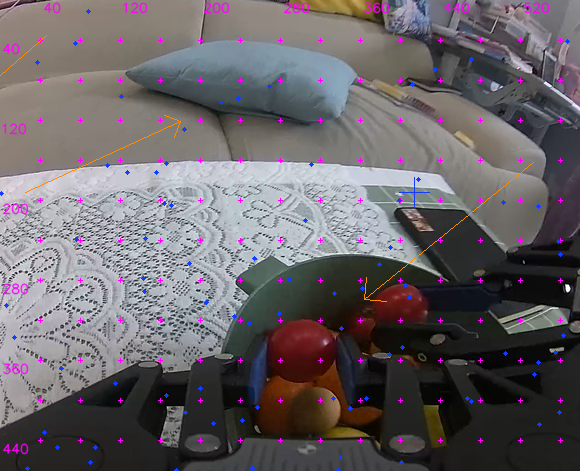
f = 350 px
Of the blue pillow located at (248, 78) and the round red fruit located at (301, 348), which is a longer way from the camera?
the blue pillow
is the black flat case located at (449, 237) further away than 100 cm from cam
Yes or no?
no
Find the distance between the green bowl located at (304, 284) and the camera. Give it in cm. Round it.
~22 cm
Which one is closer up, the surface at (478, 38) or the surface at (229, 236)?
the surface at (229, 236)
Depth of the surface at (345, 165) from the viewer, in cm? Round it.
~57 cm
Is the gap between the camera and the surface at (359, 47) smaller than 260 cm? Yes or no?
yes
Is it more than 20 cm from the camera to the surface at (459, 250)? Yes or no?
yes
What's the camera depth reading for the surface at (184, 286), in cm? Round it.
~29 cm
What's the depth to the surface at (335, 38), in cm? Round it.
~114 cm
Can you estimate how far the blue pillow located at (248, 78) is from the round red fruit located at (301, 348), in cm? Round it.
~59 cm
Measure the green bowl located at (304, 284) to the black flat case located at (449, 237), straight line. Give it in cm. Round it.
~29 cm
